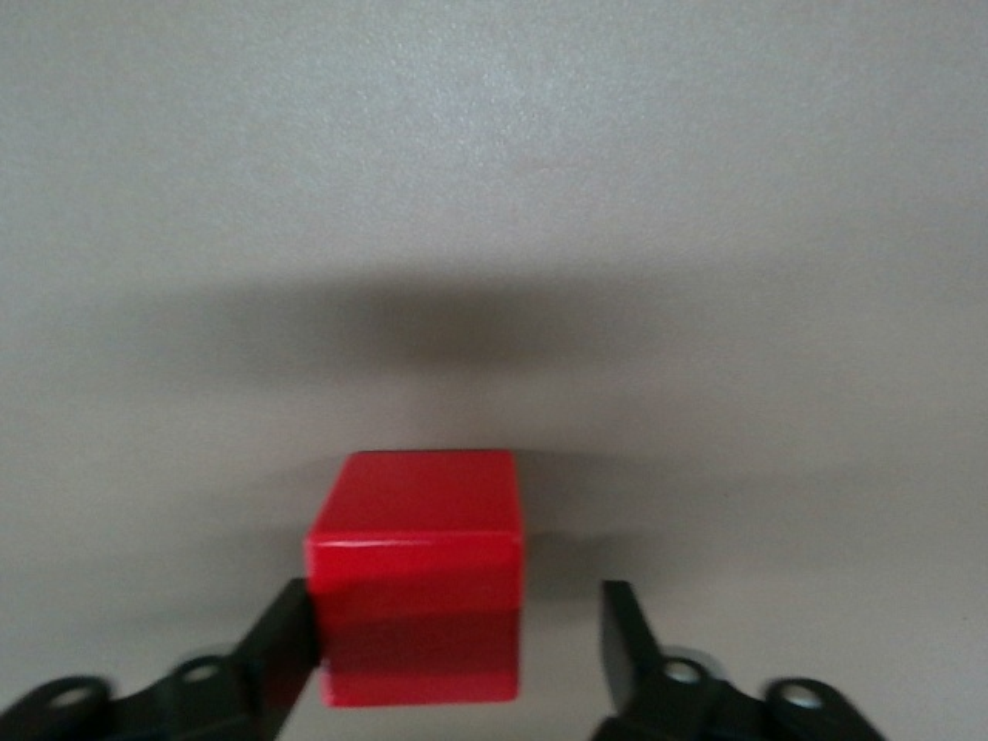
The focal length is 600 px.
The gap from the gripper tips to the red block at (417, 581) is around 33 millimetres.
